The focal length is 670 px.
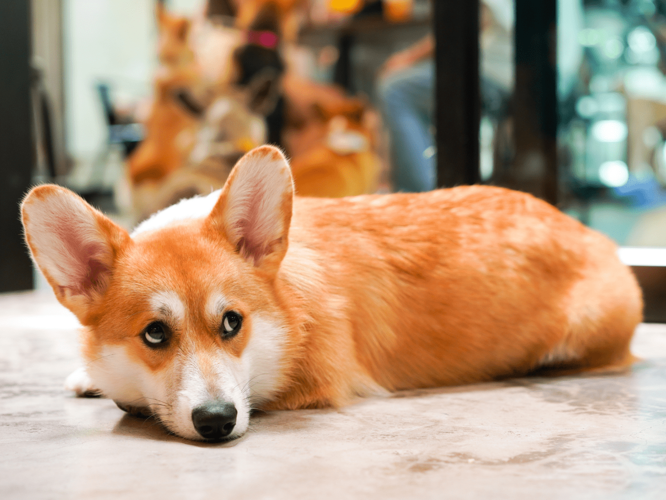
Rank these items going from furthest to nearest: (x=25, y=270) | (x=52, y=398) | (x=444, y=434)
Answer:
(x=25, y=270), (x=52, y=398), (x=444, y=434)

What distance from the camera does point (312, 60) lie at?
6296 millimetres

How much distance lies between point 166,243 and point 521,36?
2.33 m

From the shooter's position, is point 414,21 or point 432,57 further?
point 414,21

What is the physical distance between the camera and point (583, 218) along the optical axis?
135 inches

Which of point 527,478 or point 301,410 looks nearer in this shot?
point 527,478

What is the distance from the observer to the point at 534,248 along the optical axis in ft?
6.71

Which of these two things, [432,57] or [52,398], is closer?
[52,398]

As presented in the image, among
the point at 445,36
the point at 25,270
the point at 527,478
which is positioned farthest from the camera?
the point at 25,270

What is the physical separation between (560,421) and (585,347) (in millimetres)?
563

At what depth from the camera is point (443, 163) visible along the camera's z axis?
3311 mm

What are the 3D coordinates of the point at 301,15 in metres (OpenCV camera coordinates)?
(-0.27, -2.03, 5.78)

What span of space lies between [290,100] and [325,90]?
395mm

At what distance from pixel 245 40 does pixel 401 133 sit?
4.18 ft

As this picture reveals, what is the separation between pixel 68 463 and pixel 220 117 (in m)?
3.49

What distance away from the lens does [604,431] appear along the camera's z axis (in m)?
1.48

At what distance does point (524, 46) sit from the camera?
3.21 meters

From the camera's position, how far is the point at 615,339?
2.09 meters

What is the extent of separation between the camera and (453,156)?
3285 mm

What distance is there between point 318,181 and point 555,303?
2.63m

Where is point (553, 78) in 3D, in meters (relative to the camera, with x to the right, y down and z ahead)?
(1.06, -0.82, 3.21)

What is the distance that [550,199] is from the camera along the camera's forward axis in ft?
10.5

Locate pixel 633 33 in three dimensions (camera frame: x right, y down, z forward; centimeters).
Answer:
(153, -110, 339)
